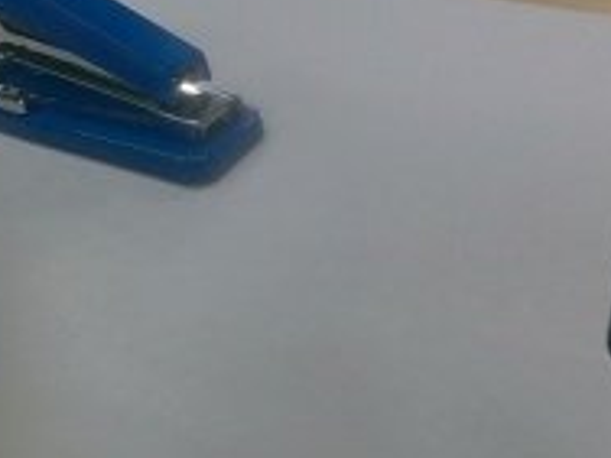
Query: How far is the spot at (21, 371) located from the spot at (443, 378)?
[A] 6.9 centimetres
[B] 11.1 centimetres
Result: [B] 11.1 centimetres
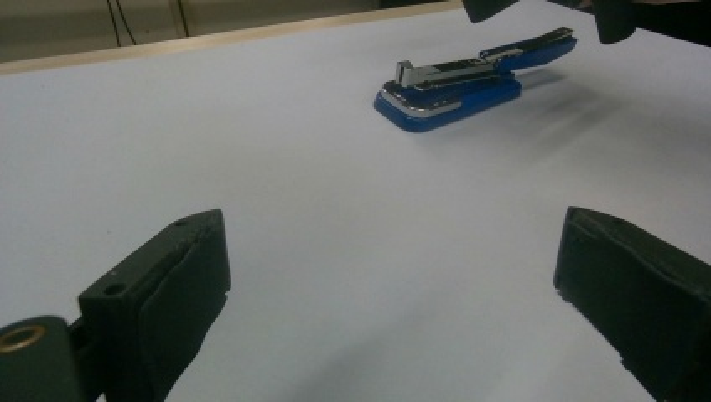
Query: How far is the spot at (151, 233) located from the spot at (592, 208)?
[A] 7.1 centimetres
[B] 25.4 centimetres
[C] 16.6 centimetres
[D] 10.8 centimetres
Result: [B] 25.4 centimetres
